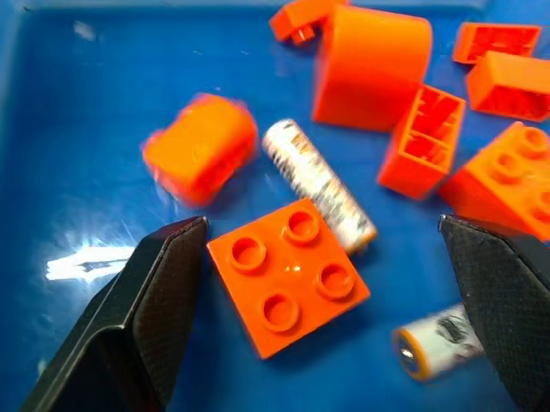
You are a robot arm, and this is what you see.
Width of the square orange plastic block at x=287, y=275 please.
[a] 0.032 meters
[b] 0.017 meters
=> [a] 0.032 meters
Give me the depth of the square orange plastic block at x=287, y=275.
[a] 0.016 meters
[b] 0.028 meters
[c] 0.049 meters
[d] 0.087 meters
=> [d] 0.087 meters
